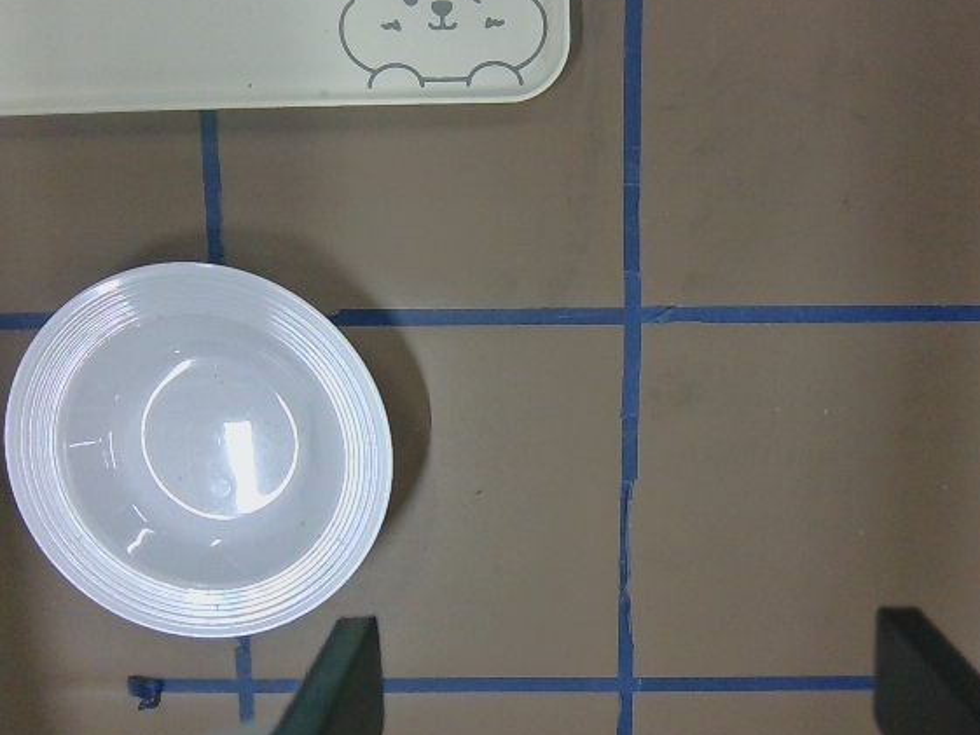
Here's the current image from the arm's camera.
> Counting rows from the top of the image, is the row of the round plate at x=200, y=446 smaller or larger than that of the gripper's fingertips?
The row number is smaller for the round plate at x=200, y=446.
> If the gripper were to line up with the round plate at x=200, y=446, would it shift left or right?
Left for the round plate at x=200, y=446.
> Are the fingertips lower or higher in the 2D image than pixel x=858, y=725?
In the 2D image, the fingertips appear higher than pixel x=858, y=725.
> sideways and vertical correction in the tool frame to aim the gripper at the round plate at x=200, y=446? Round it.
Shift 23 cm left and 4 cm down.
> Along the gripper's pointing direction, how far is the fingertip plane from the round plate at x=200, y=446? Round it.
33 cm forward.
